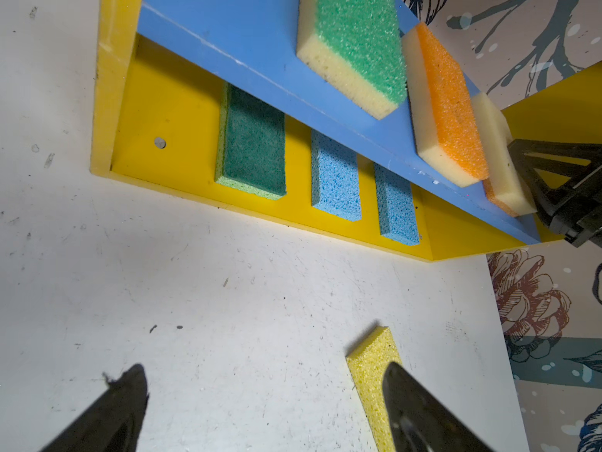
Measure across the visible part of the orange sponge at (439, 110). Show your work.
Physical size ~ 13.0 cm
Opposite edges: (418, 24), (459, 186)
Size in pixels = sqrt((459 - 418)**2 + (186 - 24)**2) = 167 px
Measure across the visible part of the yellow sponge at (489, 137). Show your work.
Physical size ~ 13.1 cm
Opposite edges: (475, 95), (515, 216)
Size in pixels = sqrt((515 - 475)**2 + (216 - 95)**2) = 127 px
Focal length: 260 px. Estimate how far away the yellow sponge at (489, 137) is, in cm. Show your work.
Distance = focal length * physical size / size in pixels = 260 * 13.1 / 127 = 26.8 cm
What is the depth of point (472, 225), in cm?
40.2
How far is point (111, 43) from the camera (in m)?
0.104
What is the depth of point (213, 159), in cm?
24.8
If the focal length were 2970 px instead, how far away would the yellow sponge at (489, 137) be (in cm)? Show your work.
Distance = focal length * physical size / size in pixels = 2970 * 13.1 / 127 = 306.4 cm
